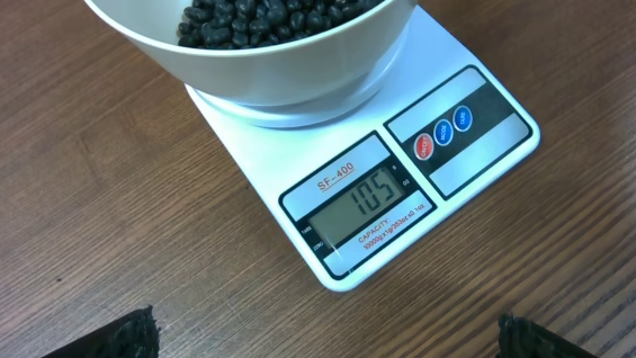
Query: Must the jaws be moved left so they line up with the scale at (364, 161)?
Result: Nope.
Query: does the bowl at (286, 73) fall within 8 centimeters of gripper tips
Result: Nope.
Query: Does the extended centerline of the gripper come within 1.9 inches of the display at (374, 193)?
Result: Yep.
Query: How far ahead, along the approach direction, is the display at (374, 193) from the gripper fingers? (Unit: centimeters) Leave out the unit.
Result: 11
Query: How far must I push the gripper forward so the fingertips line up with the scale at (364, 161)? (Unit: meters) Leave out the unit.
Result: 0.12
